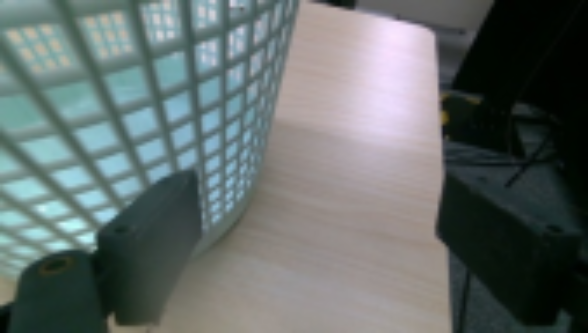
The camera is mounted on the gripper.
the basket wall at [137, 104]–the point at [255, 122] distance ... 6.8 cm.
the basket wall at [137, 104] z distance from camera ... 7.6 cm.
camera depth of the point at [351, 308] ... 17.5 cm.
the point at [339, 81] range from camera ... 31.6 cm.
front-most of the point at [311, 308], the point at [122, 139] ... The point at [122, 139].
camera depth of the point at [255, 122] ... 14.1 cm.
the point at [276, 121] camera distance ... 26.7 cm.
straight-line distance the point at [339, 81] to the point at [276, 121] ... 9.3 cm.
